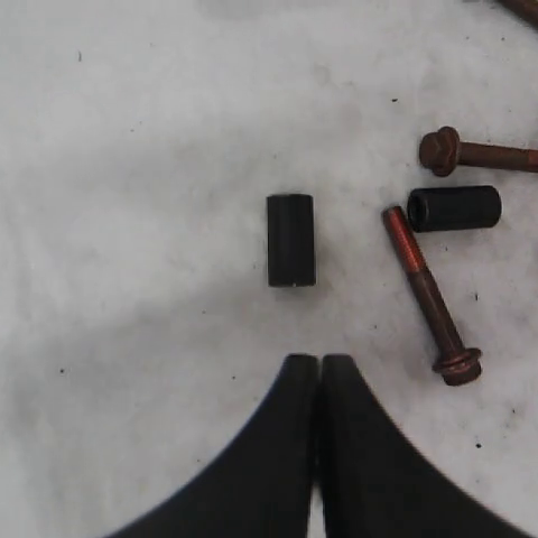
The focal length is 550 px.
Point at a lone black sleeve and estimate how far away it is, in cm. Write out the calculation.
Position in the image: (289, 240)
Endpoints: (289, 194), (292, 286)
Size in pixels = √((292 − 289)² + (286 − 194)²) = 92 px
Actual size ≈ 3.4 cm
Depth = focal length × actual size / size in pixels = 550 × 3.4 / 92 = 20.3 cm
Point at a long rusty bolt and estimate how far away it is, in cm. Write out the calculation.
Position in the image: (432, 294)
Endpoints: (390, 240), (468, 381)
Size in pixels = √((468 − 390)² + (381 − 240)²) = 161 px
Actual size ≈ 6.3 cm
Depth = focal length × actual size / size in pixels = 550 × 6.3 / 161 = 21.5 cm
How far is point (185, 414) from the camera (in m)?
0.20
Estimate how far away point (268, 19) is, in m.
0.22
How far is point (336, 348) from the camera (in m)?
0.22
